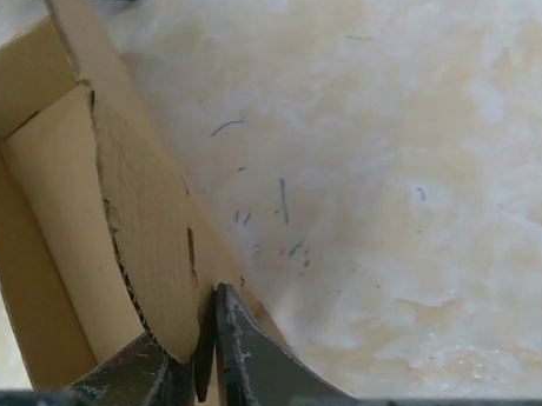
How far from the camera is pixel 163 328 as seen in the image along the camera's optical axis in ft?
0.30

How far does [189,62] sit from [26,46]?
90mm

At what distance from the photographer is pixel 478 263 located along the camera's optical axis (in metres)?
0.24

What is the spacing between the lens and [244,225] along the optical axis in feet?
0.86

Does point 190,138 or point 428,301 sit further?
point 190,138

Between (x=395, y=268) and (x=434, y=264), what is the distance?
1.7 centimetres

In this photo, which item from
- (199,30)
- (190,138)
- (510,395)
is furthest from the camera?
(199,30)

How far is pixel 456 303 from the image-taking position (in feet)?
0.76

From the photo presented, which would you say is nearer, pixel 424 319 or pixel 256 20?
pixel 424 319

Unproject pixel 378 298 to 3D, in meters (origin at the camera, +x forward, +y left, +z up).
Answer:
(0.239, -0.049, -0.044)

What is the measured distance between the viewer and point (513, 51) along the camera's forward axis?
0.27 m

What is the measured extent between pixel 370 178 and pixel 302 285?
0.06 m

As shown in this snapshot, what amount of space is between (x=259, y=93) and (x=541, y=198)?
5.80 inches

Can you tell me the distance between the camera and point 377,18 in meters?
0.29

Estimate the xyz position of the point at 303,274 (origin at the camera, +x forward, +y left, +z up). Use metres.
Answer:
(0.248, -0.015, -0.035)

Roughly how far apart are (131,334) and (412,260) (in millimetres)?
141

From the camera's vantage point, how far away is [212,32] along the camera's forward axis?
0.30 meters

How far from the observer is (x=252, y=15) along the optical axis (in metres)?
0.30

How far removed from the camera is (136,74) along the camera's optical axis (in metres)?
0.30

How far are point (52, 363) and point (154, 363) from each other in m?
0.16

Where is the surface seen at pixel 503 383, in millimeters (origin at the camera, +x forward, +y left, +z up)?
(219, -97, -76)

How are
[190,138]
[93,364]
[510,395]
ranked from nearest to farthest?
[510,395] < [93,364] < [190,138]

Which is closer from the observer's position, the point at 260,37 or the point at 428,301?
the point at 428,301
